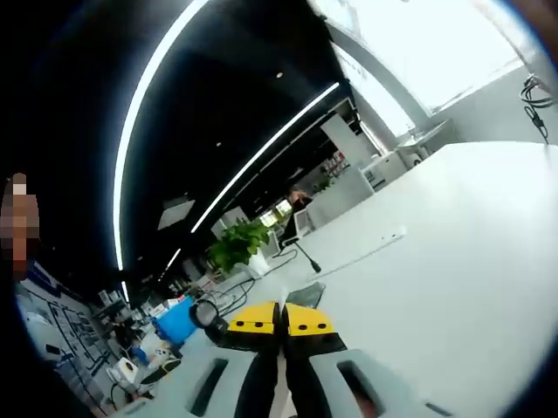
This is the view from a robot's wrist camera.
- measured depth of pixel (133,176): 225.1 centimetres
- lens-to-pixel (134,167) distance: 215.2 centimetres
- measured distance pixel (133,176) to pixel (375,149): 604.3 centimetres
